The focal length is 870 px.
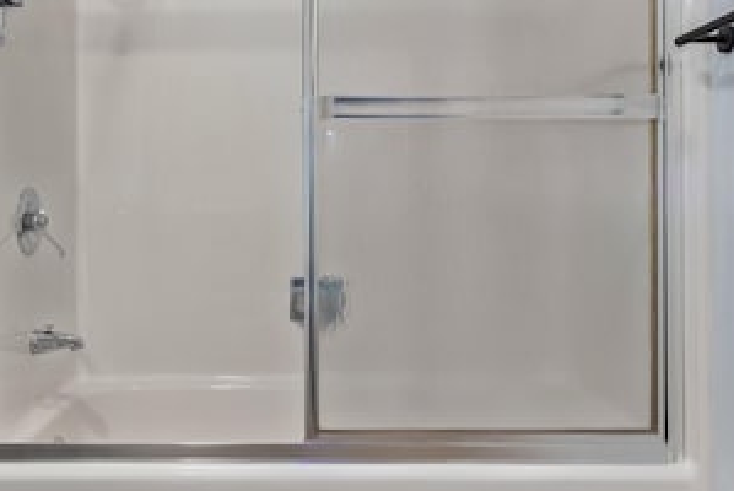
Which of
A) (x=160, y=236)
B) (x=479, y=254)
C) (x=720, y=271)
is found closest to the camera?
(x=720, y=271)

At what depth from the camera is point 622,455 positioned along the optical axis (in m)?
1.81

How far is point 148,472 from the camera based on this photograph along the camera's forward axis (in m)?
1.71

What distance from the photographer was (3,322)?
74.7 inches

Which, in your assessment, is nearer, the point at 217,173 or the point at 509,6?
the point at 509,6

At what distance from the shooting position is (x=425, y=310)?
2178 millimetres

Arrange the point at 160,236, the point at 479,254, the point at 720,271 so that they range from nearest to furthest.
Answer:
the point at 720,271 → the point at 479,254 → the point at 160,236

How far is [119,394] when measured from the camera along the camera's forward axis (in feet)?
8.08

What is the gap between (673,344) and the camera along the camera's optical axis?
1838 mm

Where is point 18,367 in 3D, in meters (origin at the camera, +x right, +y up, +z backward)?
(-0.80, -0.28, -1.96)

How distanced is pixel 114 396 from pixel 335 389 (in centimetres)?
81

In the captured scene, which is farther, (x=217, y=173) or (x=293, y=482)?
(x=217, y=173)

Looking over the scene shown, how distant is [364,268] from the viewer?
6.93 ft

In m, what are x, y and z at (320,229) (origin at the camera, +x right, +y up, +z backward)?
(-0.11, 0.04, -2.01)

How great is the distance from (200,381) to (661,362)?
1.37m

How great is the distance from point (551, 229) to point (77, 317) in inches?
54.1

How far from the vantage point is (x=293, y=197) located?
271 centimetres

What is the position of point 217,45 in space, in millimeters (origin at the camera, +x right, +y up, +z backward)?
(-468, 623, -2664)

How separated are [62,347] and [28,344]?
0.26m

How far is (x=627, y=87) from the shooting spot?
1918 mm

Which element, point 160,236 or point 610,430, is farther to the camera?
point 160,236

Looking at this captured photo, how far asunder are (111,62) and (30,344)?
0.96m

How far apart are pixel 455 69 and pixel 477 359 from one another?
72 cm
